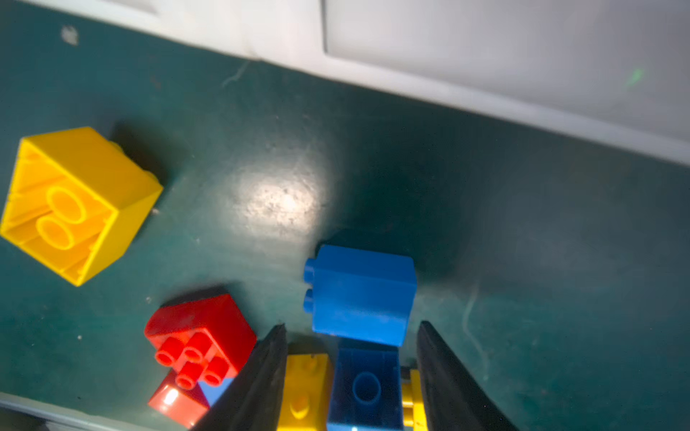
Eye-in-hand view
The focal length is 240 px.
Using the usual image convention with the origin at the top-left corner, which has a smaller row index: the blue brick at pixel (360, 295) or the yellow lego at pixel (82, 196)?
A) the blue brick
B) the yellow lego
B
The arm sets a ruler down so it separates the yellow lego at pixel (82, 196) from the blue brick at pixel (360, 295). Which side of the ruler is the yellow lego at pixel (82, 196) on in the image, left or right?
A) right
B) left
B
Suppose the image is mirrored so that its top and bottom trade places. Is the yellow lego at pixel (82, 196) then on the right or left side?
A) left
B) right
A
